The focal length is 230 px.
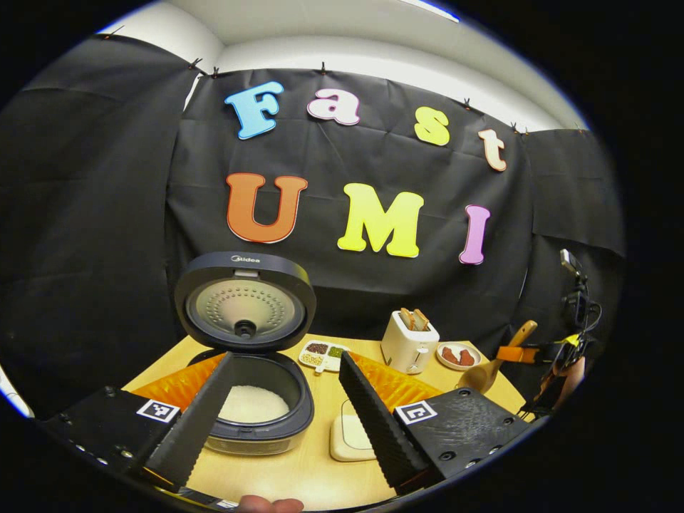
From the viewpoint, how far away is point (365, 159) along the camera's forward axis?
32.54 inches

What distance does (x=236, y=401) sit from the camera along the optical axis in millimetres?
324

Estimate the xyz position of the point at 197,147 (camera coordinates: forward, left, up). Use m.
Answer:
(0.677, 0.553, 0.515)

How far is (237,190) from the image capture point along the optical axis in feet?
2.51

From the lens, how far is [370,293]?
890 millimetres

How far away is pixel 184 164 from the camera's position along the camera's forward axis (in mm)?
670

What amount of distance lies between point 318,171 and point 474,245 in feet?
2.47

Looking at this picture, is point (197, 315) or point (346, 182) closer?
point (197, 315)

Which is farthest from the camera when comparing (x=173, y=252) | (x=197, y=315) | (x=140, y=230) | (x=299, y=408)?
(x=173, y=252)

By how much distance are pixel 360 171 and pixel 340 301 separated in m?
0.58

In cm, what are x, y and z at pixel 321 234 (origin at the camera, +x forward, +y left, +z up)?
(84.8, 7.5, 9.6)

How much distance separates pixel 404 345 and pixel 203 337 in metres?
0.50

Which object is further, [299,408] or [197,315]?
[197,315]

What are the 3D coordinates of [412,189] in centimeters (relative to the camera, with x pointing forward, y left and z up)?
(86.9, -30.1, 30.8)

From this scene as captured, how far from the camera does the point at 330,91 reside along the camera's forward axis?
0.75 meters

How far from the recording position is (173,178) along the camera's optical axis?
0.66 meters

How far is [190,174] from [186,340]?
70.1 centimetres

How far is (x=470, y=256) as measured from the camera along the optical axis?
89.3 cm

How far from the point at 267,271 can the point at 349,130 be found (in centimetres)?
81.2

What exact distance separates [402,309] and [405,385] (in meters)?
0.64

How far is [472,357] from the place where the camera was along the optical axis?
0.68 meters

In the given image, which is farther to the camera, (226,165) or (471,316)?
(471,316)

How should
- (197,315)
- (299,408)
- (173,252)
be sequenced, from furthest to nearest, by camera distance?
1. (173,252)
2. (197,315)
3. (299,408)
